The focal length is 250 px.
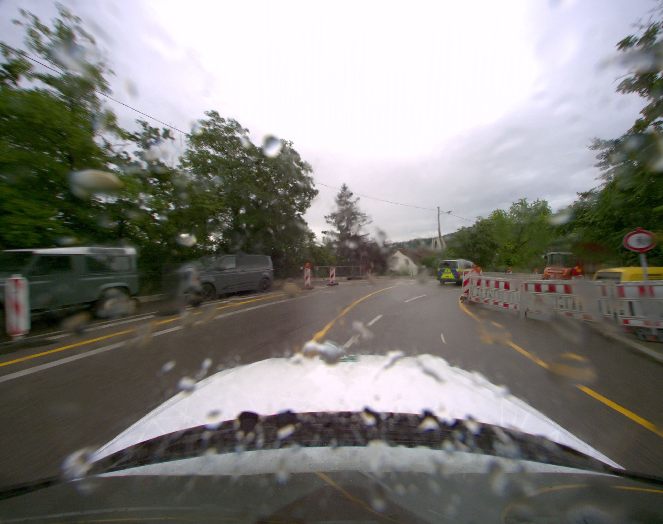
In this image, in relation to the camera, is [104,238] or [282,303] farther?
[104,238]

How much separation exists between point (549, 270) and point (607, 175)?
9.22 metres

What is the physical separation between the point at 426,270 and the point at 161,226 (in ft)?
92.3

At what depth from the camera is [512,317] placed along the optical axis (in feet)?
25.7

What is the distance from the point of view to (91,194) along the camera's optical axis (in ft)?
33.5

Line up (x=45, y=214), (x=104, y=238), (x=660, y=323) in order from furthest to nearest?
(x=104, y=238) > (x=45, y=214) > (x=660, y=323)

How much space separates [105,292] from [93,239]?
188 inches

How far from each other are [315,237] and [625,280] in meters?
20.7

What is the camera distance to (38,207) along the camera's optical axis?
722cm

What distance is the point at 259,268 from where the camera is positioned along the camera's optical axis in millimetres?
12135

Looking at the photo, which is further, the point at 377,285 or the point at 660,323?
the point at 377,285

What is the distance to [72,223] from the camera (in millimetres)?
9221

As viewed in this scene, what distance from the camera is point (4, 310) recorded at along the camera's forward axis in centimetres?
453

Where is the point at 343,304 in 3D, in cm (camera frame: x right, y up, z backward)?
(28, -161, -928)

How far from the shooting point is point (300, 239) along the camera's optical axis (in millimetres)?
19561

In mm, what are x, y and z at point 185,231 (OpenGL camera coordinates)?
(-8259, 1534, -13549)

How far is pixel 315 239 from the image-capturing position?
2450 cm

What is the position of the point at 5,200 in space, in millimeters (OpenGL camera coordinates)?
(-9042, 1620, -6777)

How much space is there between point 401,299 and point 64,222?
39.9 ft

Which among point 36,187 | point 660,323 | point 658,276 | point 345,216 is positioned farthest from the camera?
point 345,216

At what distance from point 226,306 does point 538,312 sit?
9.95m

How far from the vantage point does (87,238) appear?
9771mm

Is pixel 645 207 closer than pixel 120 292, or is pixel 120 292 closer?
pixel 120 292
